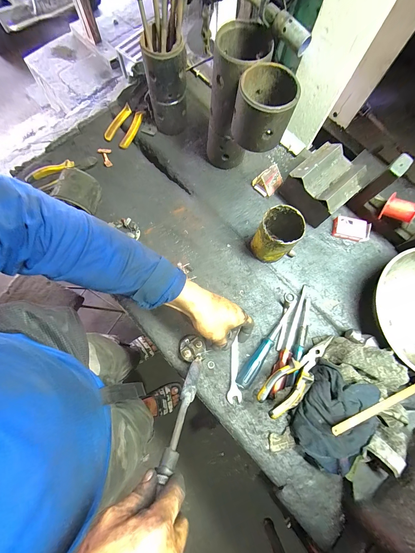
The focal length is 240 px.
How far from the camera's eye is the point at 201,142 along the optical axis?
0.58m

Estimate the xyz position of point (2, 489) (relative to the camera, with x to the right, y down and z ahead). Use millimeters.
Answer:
(-164, 170, 189)

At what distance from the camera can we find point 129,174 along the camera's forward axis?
0.56m

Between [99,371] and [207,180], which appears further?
[207,180]

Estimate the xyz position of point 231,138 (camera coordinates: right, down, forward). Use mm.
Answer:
(48, -280, 481)

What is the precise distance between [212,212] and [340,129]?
755 millimetres

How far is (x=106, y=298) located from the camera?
1276mm

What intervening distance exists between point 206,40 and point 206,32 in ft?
0.04

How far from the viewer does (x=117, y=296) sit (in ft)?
1.65

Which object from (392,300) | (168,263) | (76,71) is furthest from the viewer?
(76,71)

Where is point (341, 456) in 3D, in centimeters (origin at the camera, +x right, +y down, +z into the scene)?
(21.6, 28.9, 38.2)

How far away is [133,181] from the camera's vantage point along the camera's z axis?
1.841ft

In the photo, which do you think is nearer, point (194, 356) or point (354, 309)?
point (194, 356)

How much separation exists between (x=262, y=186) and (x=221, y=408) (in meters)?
0.48

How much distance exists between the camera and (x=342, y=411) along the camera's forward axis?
394 mm

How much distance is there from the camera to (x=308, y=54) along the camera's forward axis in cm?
56.3

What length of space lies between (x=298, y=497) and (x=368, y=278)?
0.43 m

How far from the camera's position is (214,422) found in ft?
3.79

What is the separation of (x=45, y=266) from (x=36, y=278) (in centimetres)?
68.5

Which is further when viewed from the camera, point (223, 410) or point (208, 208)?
point (208, 208)

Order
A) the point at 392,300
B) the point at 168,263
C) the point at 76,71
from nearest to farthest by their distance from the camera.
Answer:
the point at 168,263 < the point at 392,300 < the point at 76,71

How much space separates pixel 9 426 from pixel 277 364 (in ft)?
1.31

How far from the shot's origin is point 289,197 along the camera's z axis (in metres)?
0.51
